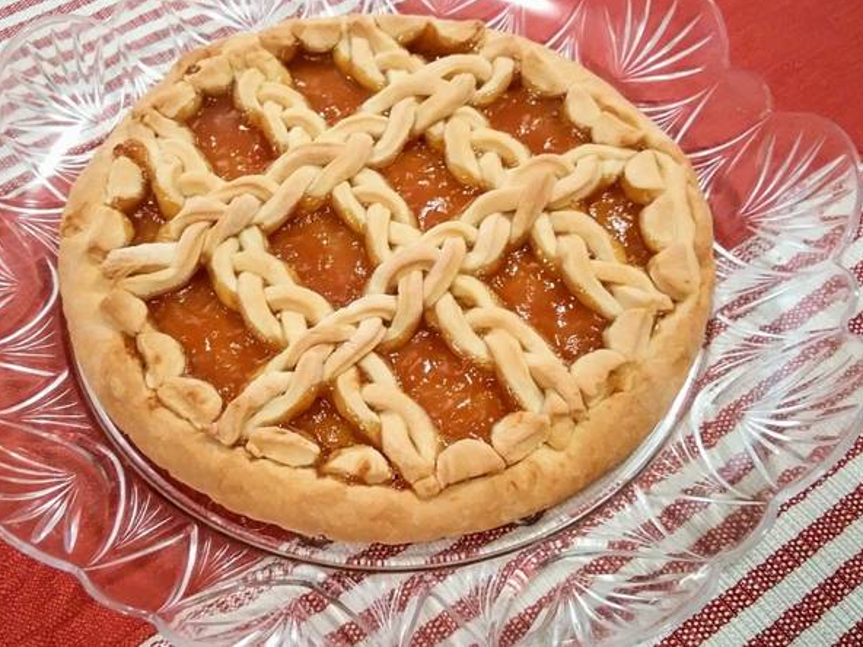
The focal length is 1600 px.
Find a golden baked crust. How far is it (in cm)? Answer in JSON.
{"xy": [427, 261], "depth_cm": 63.6}
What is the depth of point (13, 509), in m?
0.61
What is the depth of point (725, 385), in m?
0.65
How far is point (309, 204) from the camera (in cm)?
66.3
